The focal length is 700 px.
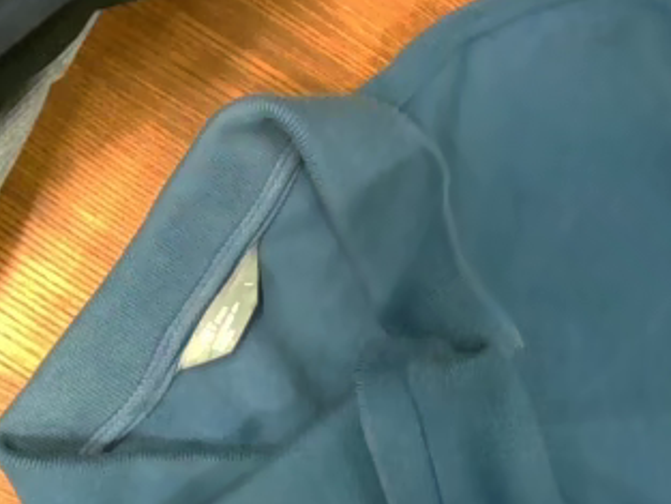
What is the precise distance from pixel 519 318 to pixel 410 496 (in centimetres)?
8.3

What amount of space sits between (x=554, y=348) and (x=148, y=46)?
194mm

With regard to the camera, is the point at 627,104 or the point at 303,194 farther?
the point at 627,104

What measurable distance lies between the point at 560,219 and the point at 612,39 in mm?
76

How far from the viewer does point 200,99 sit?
9.83 inches

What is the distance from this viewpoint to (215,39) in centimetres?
25.2

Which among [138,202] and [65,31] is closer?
[65,31]

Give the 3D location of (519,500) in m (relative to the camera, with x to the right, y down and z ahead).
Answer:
(0.073, 0.099, 0.277)

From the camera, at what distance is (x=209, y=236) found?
24.8cm

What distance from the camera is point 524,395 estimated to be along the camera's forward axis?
27.8 cm

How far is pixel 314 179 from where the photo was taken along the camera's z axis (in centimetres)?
26.0

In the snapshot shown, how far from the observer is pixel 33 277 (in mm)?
231

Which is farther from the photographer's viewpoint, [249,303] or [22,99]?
[249,303]

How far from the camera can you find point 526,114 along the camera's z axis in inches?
11.27

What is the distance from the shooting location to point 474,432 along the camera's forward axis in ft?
0.900

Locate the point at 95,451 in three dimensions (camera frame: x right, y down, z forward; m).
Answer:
(-0.084, 0.070, 0.233)

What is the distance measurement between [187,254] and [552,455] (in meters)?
0.168

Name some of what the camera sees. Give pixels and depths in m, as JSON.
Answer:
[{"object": "pale label", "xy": [226, 314], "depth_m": 0.247}]
